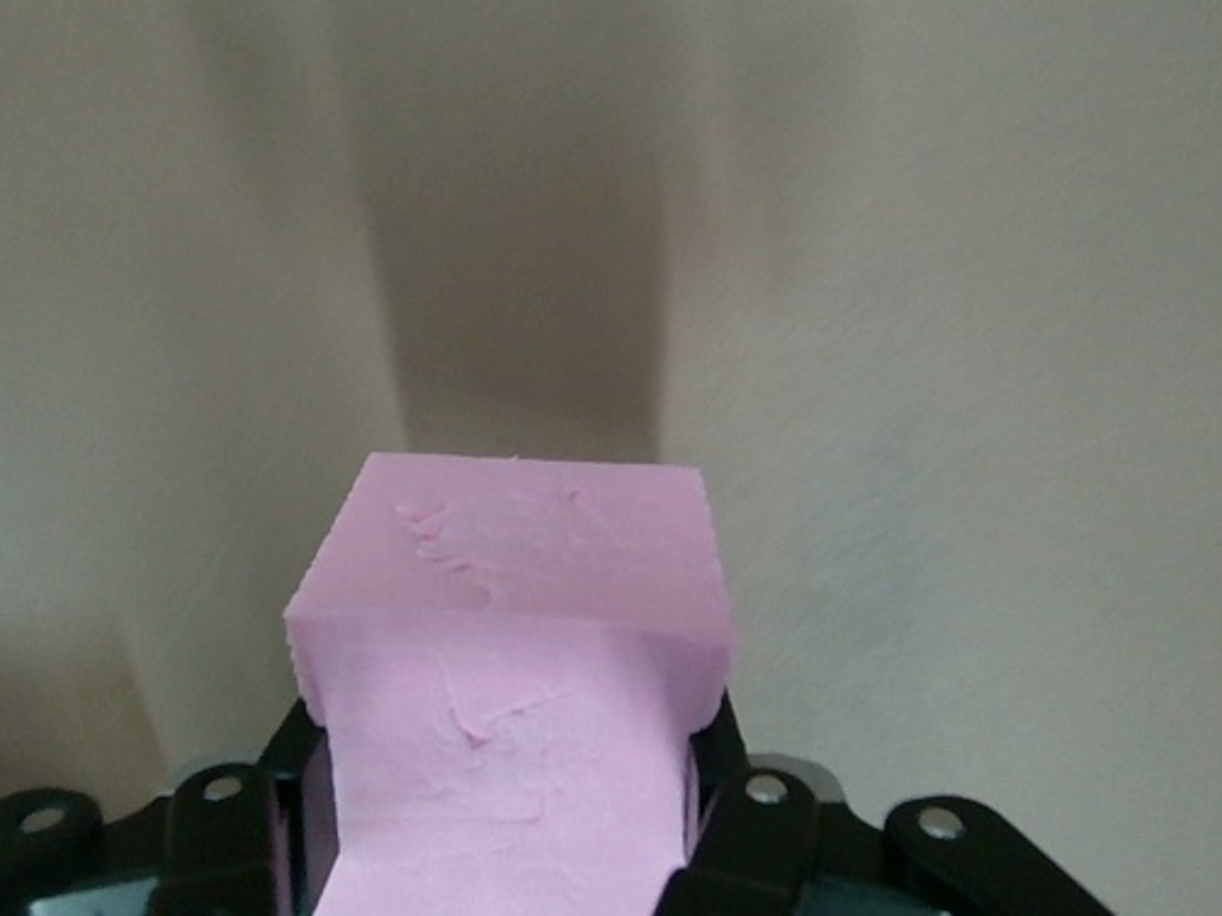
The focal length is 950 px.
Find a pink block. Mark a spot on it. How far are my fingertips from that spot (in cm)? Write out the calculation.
Where the fingertips would meet: pixel (519, 740), depth: about 16.4 cm
Pink block: pixel (508, 623), depth: about 12.4 cm
Forward = object depth - fingertip depth = 12.4 - 16.4 = -4.0 cm
Right of the fingertips: about 0.1 cm
Down from the fingertips: about -3.1 cm
Straight-line distance = sqrt(forward^2 + right^2 + down^2) = sqrt((-4.0)^2 + 0.1^2 + (-3.1)^2) = 5.1 cm
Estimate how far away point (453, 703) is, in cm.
12.8
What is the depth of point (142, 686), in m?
0.289
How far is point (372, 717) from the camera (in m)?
0.130
